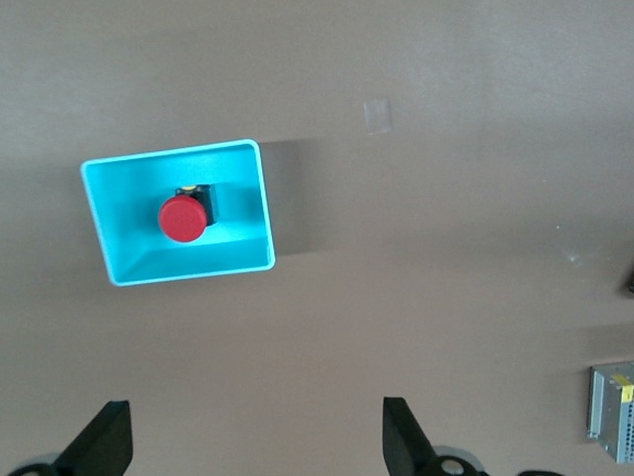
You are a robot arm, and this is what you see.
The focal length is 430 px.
**Question:** Gripper needs to go left or right to reach the red button at column 182, row 219?
**Answer:** left

**Question:** Relative to the hand, does the cyan box at column 250, row 216 fall on the left or right?
**Answer:** left

**Question:** Camera distance of the red button at column 182, row 219? Measure in centimeters.
**Answer:** 34.2 cm

